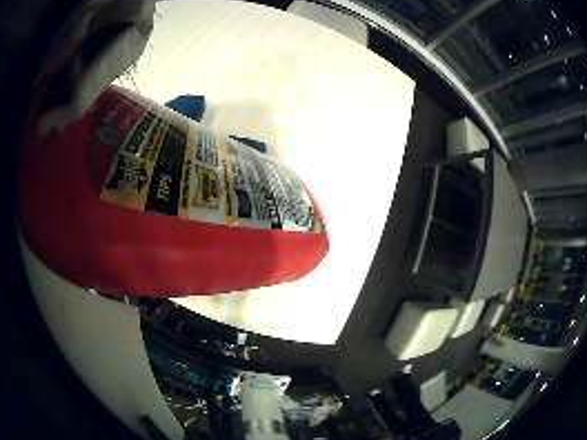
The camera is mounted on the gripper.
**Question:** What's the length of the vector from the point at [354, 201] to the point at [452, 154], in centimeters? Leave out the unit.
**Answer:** 152

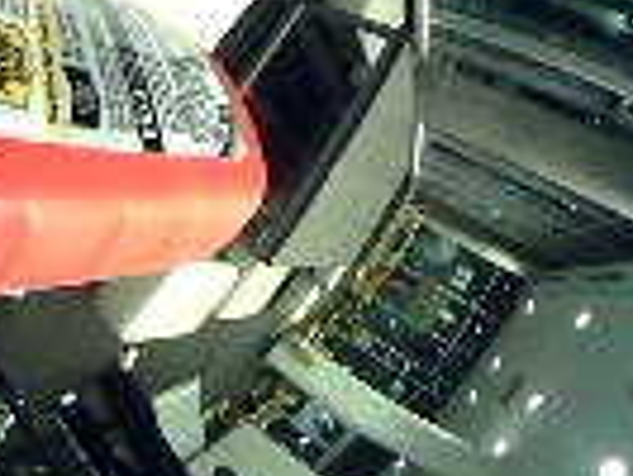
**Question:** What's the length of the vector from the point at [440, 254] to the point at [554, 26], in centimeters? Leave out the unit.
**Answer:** 322

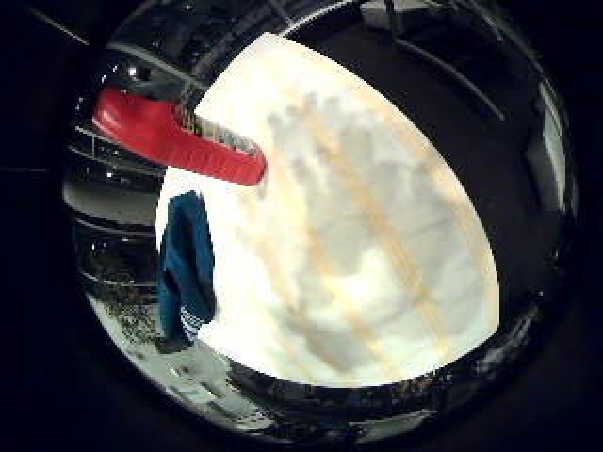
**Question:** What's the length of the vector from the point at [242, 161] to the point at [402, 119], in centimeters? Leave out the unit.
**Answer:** 17

